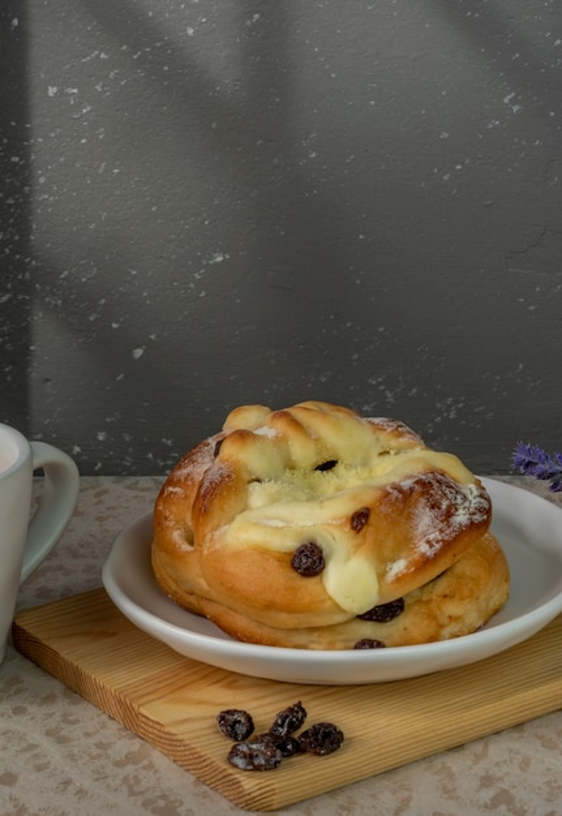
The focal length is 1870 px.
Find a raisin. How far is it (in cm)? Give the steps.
Location: (256, 755)
Opposite edges: (228, 756), (282, 755)
Size in pixels = sqrt((282 - 228)^2 + (756 - 755)^2) = 54 px
True size: about 1.5 cm
Distance = focal length * true size / size in pixels = 1870 * 1.5 / 54 = 51.9 cm
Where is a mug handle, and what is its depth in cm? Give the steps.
Location: (50, 503)
Opposite edges: (22, 582), (60, 451)
Size in pixels = sqrt((60 - 22)^2 + (582 - 451)^2) = 136 px
True size: about 4.6 cm
Distance = focal length * true size / size in pixels = 1870 * 4.6 / 136 = 63.2 cm
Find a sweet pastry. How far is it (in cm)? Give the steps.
Location: (326, 532)
Opposite edges: (157, 509), (503, 558)
Size in pixels = sqrt((503 - 157)^2 + (558 - 509)^2) = 349 px
True size: about 11.2 cm
Distance = focal length * true size / size in pixels = 1870 * 11.2 / 349 = 60.0 cm
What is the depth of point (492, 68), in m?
0.833
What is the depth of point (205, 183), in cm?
84.4
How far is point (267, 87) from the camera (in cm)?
83.2
